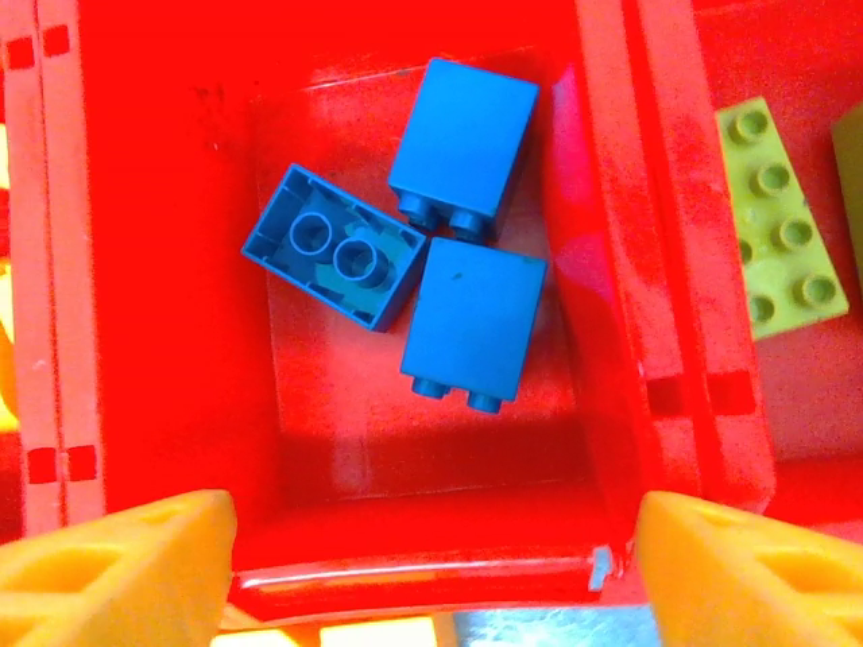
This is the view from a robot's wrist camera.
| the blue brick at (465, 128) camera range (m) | 0.144 |
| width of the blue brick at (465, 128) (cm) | 3.1 |
